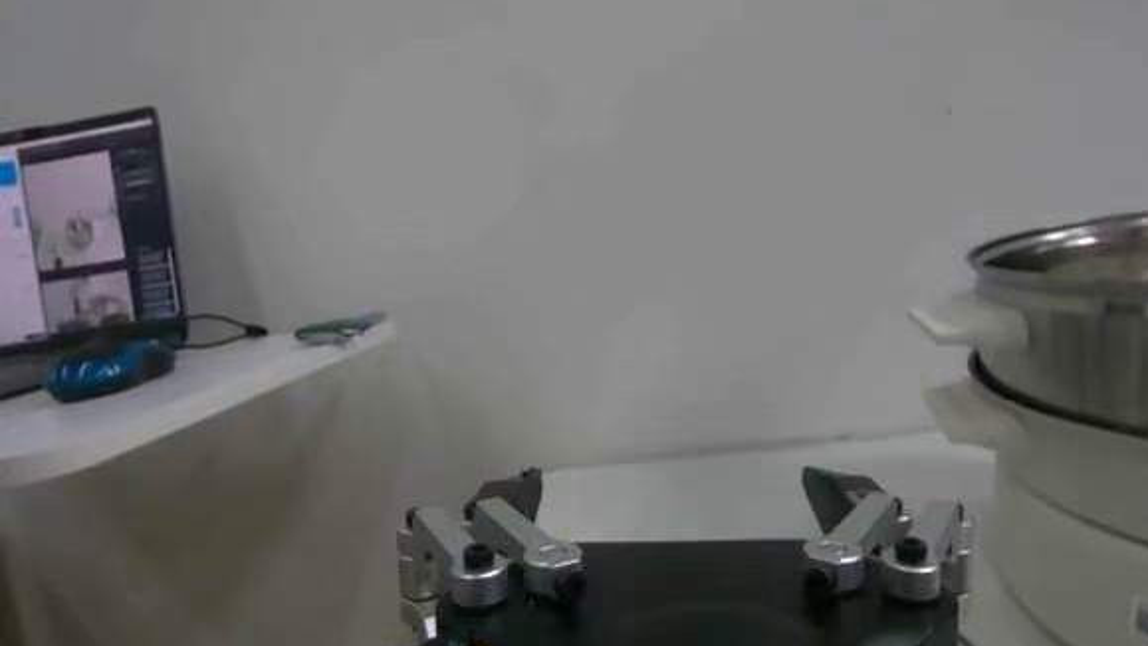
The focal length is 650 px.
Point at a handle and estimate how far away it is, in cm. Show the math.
Location: (966, 322)
Opposite edges: (908, 313), (1025, 325)
Size in pixels = √((1025 - 908)² + (325 - 313)²) = 118 px
Actual size ≈ 6.6 cm
Distance from the camera = focal length · actual size / size in pixels = 650 · 6.6 / 118 = 36.4 cm
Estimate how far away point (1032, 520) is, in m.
0.372
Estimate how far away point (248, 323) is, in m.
0.779
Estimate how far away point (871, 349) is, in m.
0.688
